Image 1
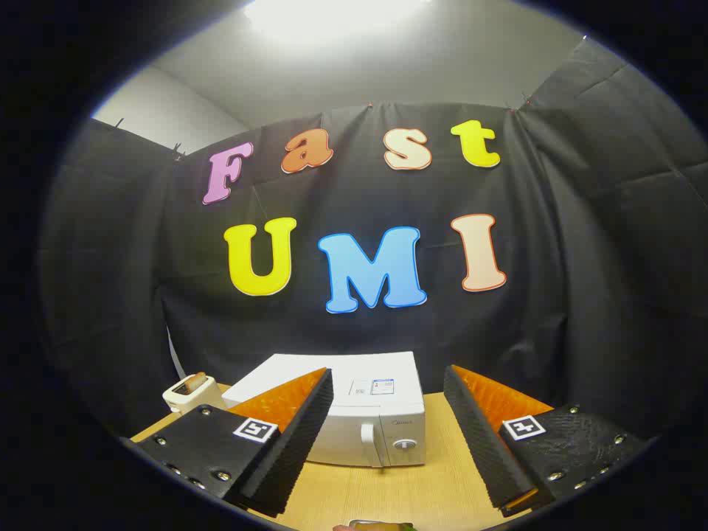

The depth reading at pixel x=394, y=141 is 83.9 centimeters.
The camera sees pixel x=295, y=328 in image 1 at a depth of 79.5 centimeters.
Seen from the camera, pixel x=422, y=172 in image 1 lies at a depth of 80.9 centimeters.
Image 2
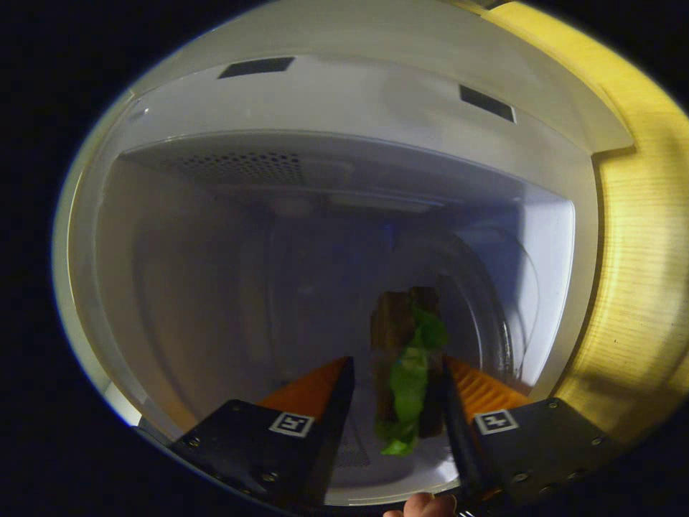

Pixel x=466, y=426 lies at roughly 5.5 centimeters from the camera.
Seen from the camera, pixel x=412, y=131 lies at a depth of 5.4 centimeters.
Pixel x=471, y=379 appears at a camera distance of 8.7 centimeters.
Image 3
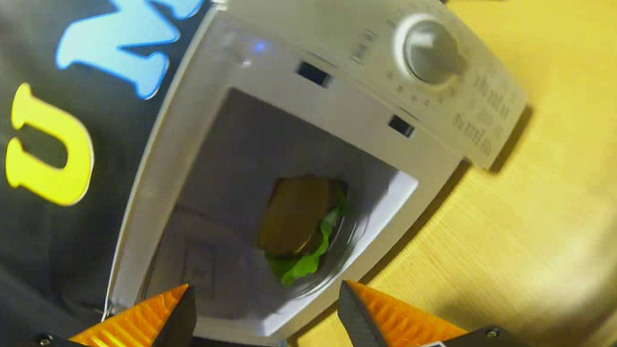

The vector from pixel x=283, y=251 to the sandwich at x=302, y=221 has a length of 4.0 centimeters.
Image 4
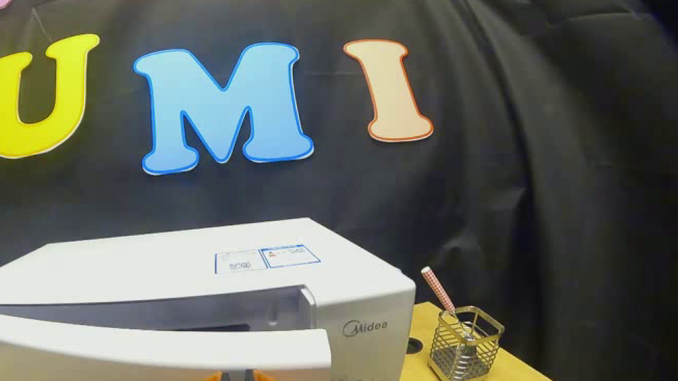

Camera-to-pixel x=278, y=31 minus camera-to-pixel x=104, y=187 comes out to 16.4 centimeters.
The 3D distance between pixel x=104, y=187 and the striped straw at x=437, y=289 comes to 59.4 centimeters.
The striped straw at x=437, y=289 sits 45.1 centimeters from the camera.
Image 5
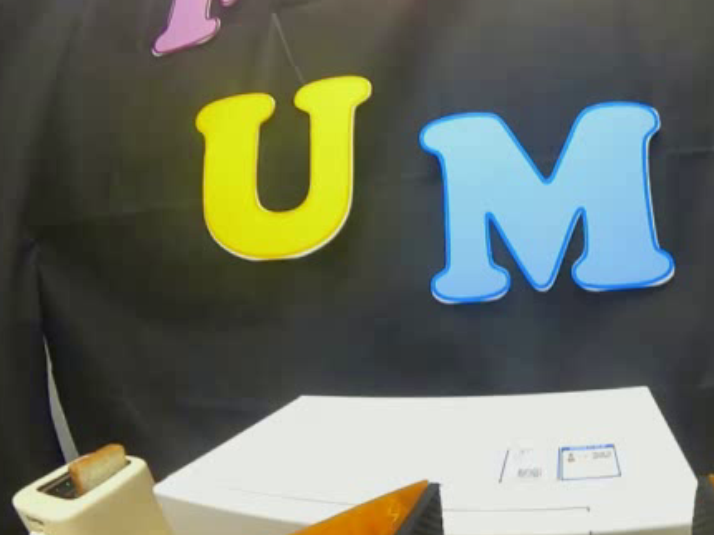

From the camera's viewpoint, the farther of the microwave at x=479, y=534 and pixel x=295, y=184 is pixel x=295, y=184.
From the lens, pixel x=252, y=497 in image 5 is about 36.2 centimeters away.
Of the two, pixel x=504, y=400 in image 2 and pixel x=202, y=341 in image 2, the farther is pixel x=202, y=341 in image 2.
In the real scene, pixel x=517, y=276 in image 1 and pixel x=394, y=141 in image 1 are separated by 75.2 centimeters, point to point.
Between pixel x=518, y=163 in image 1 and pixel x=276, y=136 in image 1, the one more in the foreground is pixel x=518, y=163 in image 1.
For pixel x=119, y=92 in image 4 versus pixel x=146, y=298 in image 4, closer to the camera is pixel x=146, y=298 in image 4.
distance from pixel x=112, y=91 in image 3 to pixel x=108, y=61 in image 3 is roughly 7.9 centimeters
